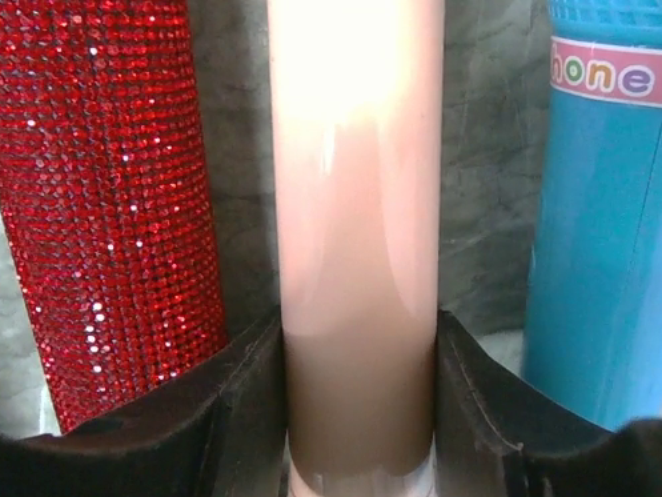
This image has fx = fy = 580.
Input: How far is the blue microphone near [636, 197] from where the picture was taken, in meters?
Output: 0.097 meters
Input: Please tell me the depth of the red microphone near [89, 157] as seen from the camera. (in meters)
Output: 0.107 meters
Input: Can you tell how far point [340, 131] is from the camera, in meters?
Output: 0.100 meters
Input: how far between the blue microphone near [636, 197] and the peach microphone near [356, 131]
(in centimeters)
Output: 5.1 centimeters
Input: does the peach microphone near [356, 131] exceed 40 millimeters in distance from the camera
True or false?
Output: true
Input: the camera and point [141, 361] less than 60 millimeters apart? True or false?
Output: false
